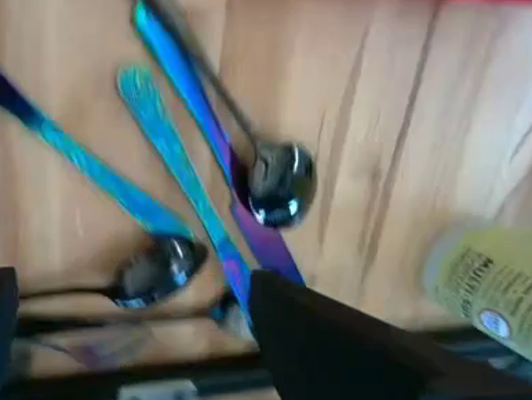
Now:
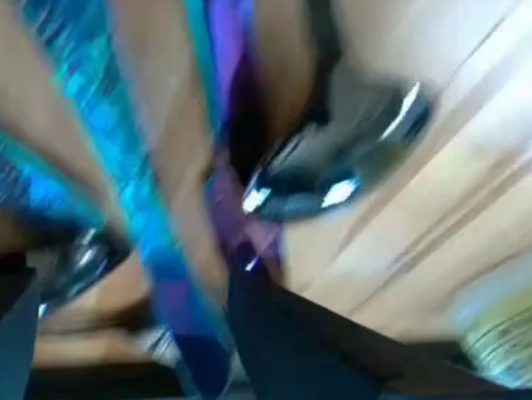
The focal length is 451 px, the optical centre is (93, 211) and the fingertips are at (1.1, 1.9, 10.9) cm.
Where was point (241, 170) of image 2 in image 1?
[243, 199]
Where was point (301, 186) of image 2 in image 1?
[276, 205]
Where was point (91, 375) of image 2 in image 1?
[202, 363]
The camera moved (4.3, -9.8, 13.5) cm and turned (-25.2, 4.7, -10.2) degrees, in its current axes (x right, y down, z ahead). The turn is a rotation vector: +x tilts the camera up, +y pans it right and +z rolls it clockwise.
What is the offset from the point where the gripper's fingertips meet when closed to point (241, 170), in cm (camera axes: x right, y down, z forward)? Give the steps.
Same point in image 1: (243, 199)
Lens distortion: small
Without the rotation = (243, 199) rotated by (25.2, -4.7, 10.2) degrees = (234, 16)
Parallax in y = 16 - 170 = -154 px
Pixels from centre = 16 - 211 = -195 px
Depth = (focal length * move down - pixels from centre * move ahead) / parallax = (451 * (-9.8) - (-195) * 13.5) / (-154) = (-4419.8 - (-2632.5)) / (-154) = -1787.3 / (-154) = 11.6 cm
Right of the camera = (x - centre x) * depth / focal length = (241 - 93) * 11.6 / 451 = 3.8 cm
Down from the camera = (y - centre y) * depth / focal length = (170 - 211) * 11.6 / 451 = -1.1 cm
Offset = (right, down, depth) - fingertips = (3.8, -1.1, 11.6) - (1.1, 1.9, 10.9) = (2.7, -3.0, 0.7) cm
Between the fingers? no
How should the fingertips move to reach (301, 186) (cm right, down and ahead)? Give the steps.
Same point in image 1: (276, 205)
Lens distortion: small
Without the rotation = (276, 205) rotated by (25.2, -4.7, 10.2) degrees = (265, 30)
Parallax in y = 30 - 186 = -156 px
Pixels from centre = 30 - 211 = -181 px
Depth = (focal length * move down - pixels from centre * move ahead) / parallax = (451 * (-9.8) - (-181) * 13.5) / (-156) = (-4419.8 - (-2443.5)) / (-156) = -1976.3 / (-156) = 12.7 cm
Right of the camera = (x - centre x) * depth / focal length = (301 - 93) * 12.7 / 451 = 5.9 cm
Down from the camera = (y - centre y) * depth / focal length = (186 - 211) * 12.7 / 451 = -0.7 cm
Offset = (right, down, depth) - fingertips = (5.9, -0.7, 12.7) - (1.1, 1.9, 10.9) = (4.8, -2.6, 1.8) cm
Between the fingers? no
